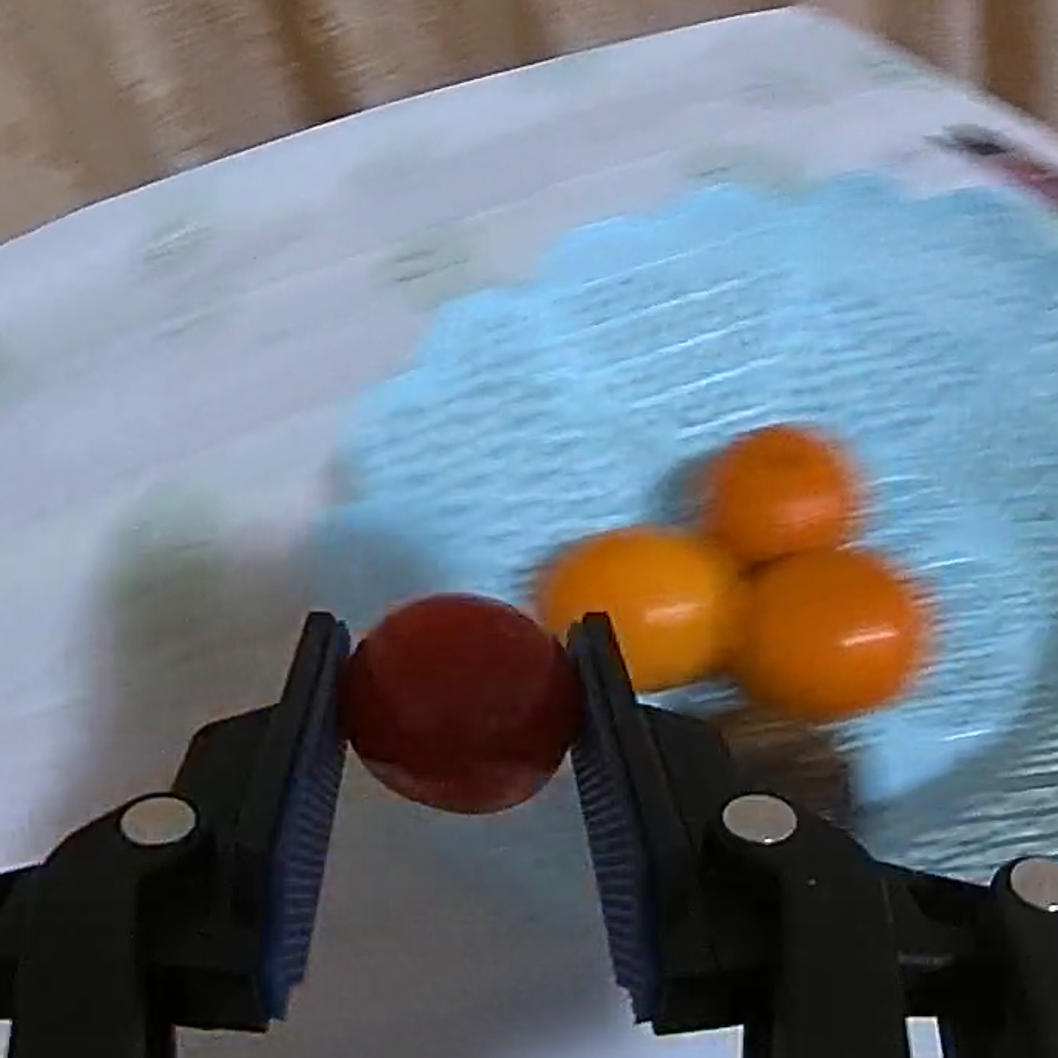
> What's the grasp width for the dark red fruit?
The span of the dark red fruit from edge to edge is 0.028 m.
